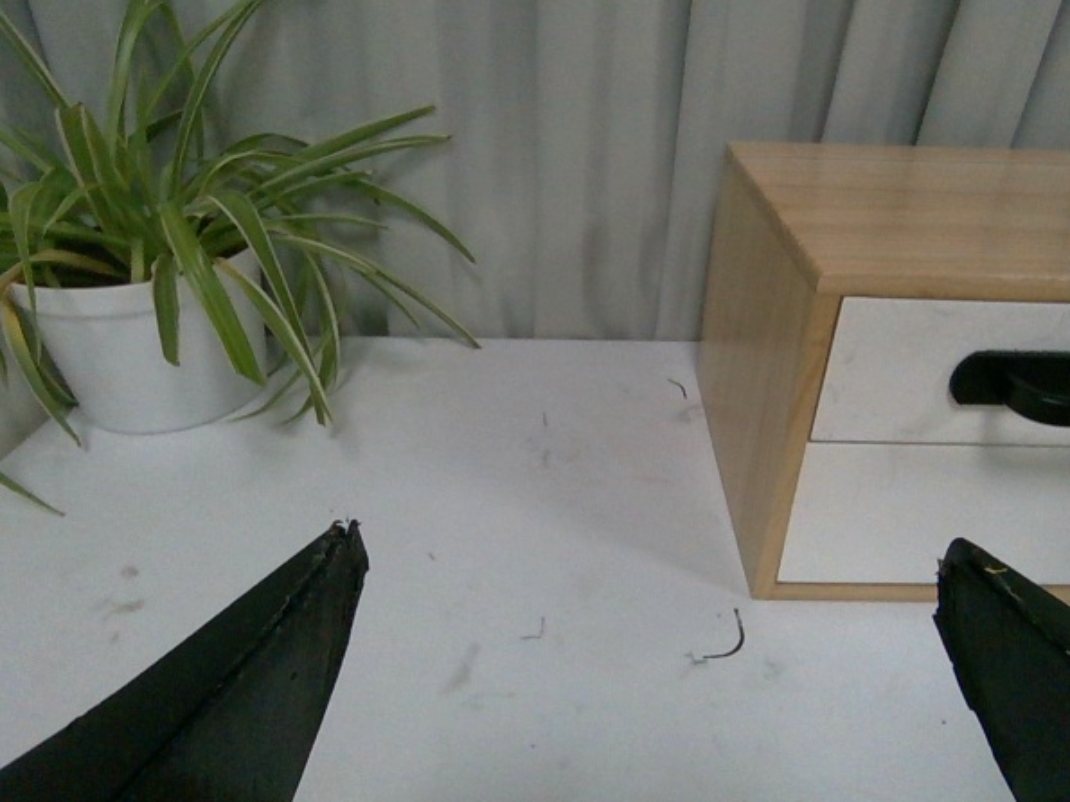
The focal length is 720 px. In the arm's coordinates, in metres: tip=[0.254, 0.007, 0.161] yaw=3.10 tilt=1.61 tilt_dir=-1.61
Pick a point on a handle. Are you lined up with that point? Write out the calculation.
Handle: at (1061, 383)
Going straight down, the gripper lands: below the picture
Error right in the picture: about 0.218 m
Error up in the picture: about 0.211 m
Picture right, in the arm's axes = (cos(yaw), sin(yaw)) = (cos(3.10), sin(3.10)) = (-0.999, 0.042)
Picture up, in the arm's axes = (-sin(yaw), cos(yaw)) = (-0.042, -0.999)
Move = error right * picture right + error up * picture up = 0.218 * (-0.999, 0.042) + 0.211 * (-0.042, -0.999) = (-0.227, -0.202) m
Goal = tip + move = (0.254, 0.007) + (-0.227, -0.202) = (0.027, -0.195) m
Length of the move = sqrt((-0.227)^2 + (-0.202)^2) = 0.304 m
Lined up (within 0.02 m)? 0.304 >= 0.02, so no
